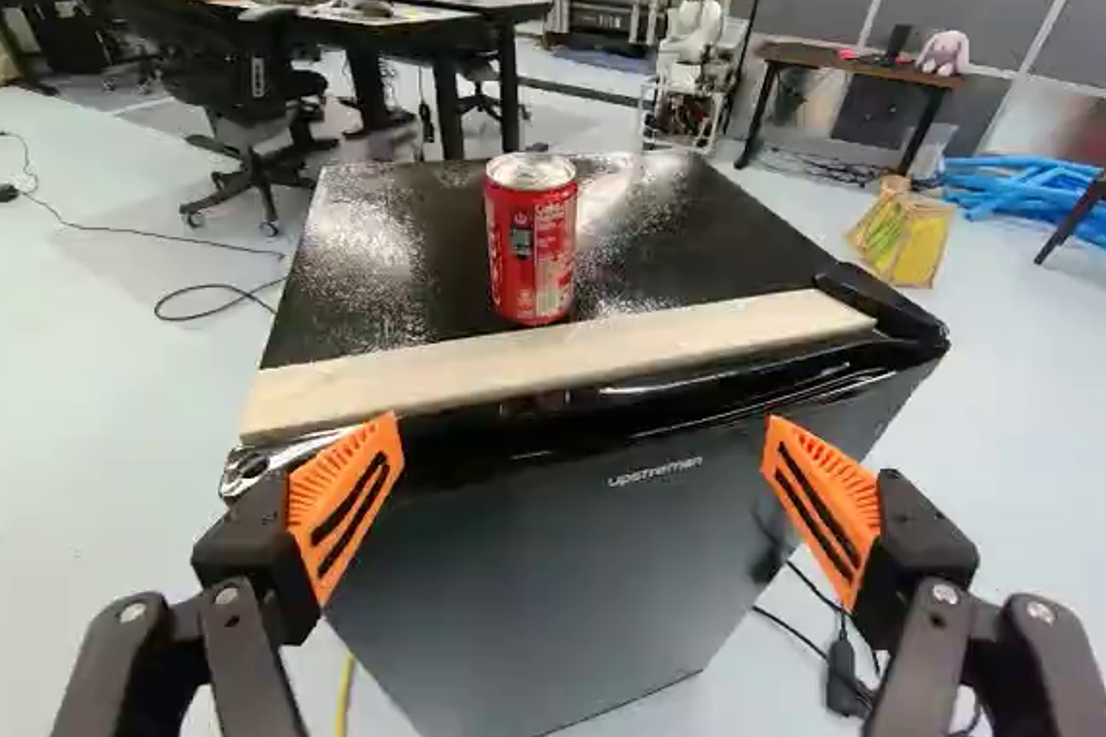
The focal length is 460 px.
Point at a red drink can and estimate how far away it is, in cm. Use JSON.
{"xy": [529, 244], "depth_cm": 29.5}
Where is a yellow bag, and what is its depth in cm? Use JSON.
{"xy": [906, 232], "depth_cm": 186.8}
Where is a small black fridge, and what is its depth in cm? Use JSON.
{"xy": [566, 591], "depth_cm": 40.6}
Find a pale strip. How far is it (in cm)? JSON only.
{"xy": [566, 365], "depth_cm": 30.1}
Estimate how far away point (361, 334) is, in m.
0.316
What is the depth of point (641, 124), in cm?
294.2
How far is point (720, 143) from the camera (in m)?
3.150
